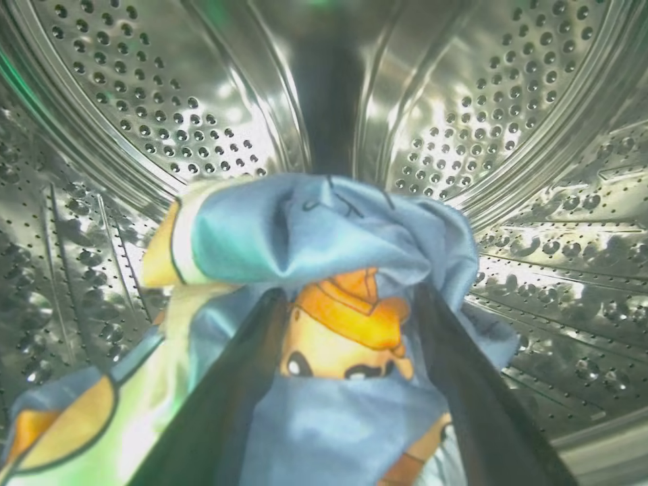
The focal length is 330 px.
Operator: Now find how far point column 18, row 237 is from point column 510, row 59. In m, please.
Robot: Approximately 0.40 m
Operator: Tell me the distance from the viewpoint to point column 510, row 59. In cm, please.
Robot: Approximately 27 cm
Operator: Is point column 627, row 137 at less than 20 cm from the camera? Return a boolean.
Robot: False
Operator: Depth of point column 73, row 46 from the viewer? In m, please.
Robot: Approximately 0.29 m
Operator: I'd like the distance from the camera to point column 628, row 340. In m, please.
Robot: Approximately 0.18 m
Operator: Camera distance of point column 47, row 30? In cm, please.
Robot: Approximately 28 cm
